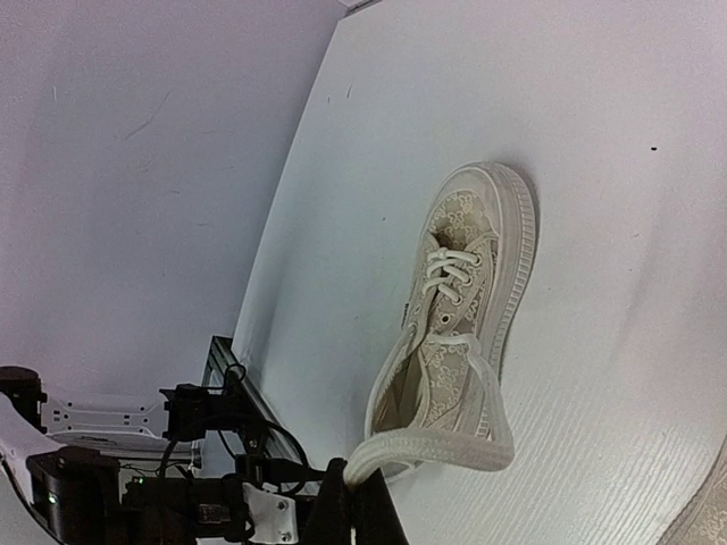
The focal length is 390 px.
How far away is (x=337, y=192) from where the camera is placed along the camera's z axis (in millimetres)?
542

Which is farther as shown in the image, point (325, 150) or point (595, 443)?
point (325, 150)

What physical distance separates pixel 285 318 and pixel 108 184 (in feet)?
1.28

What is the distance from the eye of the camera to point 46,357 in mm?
579

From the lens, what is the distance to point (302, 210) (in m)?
0.62

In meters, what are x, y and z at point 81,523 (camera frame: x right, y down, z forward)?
(-0.198, 0.181, 0.194)

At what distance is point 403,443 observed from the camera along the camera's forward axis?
0.09 m

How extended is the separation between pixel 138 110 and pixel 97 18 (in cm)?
19.3

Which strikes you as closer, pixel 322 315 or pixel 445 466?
pixel 445 466

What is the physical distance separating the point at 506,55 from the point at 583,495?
1.309 ft

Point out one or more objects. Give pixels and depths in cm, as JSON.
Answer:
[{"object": "shoe", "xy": [465, 295], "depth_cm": 27.2}]

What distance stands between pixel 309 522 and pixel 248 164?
70.9 cm

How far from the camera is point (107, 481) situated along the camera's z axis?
232mm

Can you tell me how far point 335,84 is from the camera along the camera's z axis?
621mm

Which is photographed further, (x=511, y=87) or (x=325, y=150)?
(x=325, y=150)

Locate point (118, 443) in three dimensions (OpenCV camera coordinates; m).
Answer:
(-0.521, 0.374, 0.700)

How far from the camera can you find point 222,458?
0.69 meters

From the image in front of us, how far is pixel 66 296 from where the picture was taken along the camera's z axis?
1.904ft
